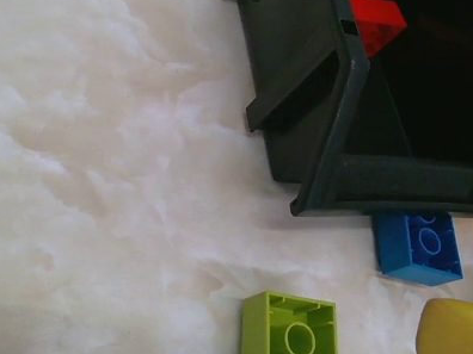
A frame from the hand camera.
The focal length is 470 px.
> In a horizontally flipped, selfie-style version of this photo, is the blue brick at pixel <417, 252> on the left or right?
left
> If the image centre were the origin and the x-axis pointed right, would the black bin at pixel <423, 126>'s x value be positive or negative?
positive
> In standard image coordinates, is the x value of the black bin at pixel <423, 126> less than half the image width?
no
